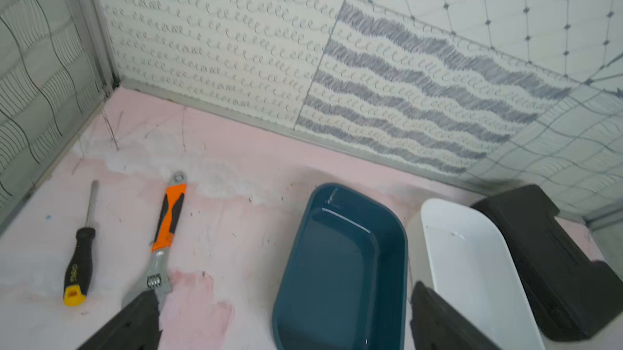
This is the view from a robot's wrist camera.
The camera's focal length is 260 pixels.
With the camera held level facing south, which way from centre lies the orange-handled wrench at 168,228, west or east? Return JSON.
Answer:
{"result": "east"}
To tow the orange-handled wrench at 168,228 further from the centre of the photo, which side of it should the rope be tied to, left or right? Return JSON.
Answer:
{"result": "left"}
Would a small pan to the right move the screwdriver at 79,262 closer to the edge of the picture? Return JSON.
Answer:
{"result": "yes"}
